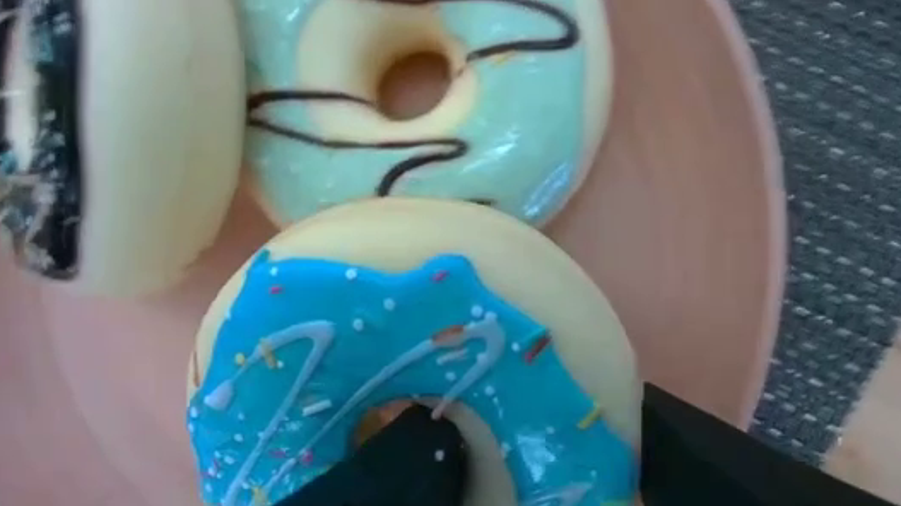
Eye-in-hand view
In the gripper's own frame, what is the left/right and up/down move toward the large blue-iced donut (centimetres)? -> 2.2 cm left and 1.3 cm up
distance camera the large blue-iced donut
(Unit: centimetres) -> 8.5 cm
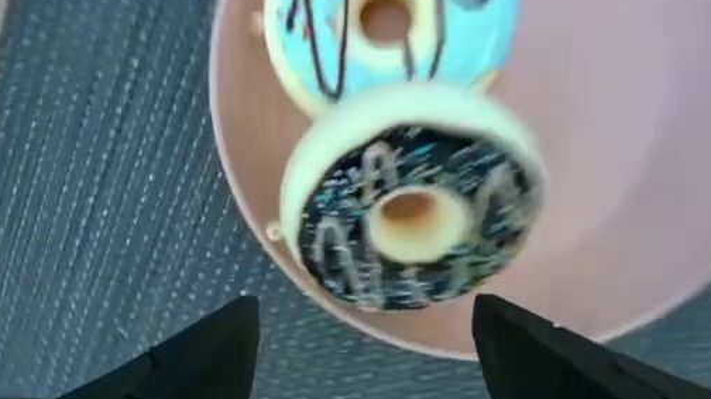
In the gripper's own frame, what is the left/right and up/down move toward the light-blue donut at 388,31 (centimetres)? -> 0.9 cm right and 6.8 cm up
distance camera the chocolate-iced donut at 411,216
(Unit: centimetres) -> 14.5 cm
